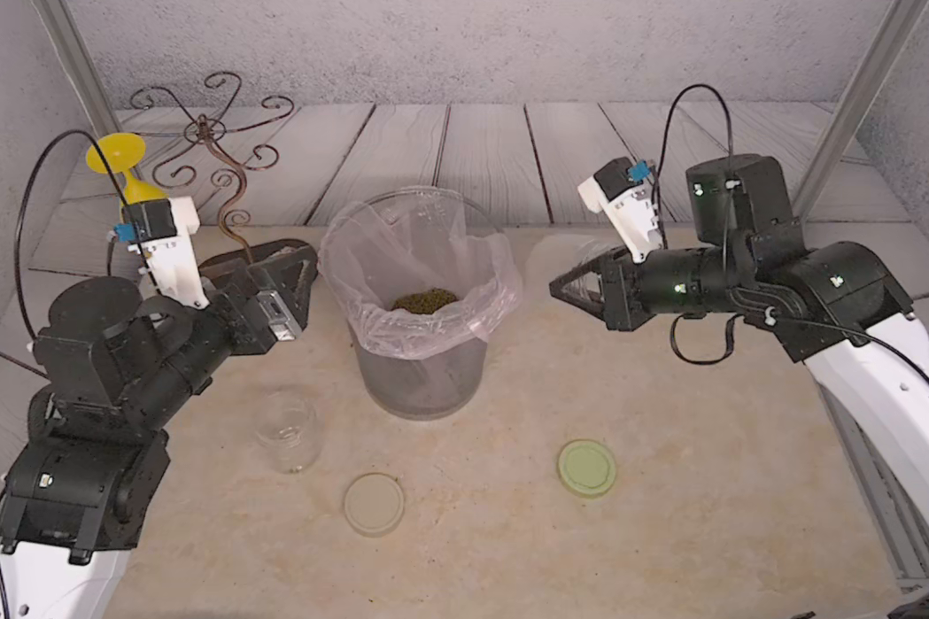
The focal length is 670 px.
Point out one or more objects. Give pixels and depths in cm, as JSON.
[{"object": "glass jar with beige lid", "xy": [290, 440], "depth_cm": 86.7}, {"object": "grey bin with plastic liner", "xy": [382, 246], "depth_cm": 93.2}, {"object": "green jar lid", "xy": [584, 466], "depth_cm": 92.6}, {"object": "pile of green mung beans", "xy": [434, 298], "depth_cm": 102.8}]
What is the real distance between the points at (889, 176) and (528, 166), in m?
0.55
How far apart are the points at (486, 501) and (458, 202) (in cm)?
40.6
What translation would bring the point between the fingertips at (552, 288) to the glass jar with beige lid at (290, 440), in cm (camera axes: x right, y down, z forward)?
-30.5, 20.1, 19.8
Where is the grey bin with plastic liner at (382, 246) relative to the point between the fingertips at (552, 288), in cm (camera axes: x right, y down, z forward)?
-19.2, -5.4, 26.4
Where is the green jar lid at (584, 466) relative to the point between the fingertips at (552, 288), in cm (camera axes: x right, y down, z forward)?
8.9, 25.1, 25.7
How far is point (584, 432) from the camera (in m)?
0.97
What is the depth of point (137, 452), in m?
0.45
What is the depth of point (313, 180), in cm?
118.2
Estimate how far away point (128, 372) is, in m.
0.45
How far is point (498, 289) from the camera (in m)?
0.80
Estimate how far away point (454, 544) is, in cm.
86.8
